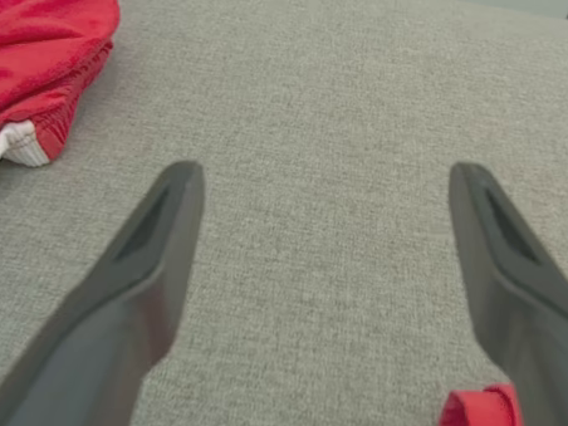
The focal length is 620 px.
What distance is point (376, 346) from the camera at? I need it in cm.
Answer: 19.2 cm
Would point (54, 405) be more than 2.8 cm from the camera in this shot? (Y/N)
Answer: Y
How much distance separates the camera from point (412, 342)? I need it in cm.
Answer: 19.5 cm
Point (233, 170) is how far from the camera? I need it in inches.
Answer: 9.4 in
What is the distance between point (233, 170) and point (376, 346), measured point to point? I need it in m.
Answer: 0.088 m
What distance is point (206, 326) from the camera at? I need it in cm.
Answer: 19.2 cm
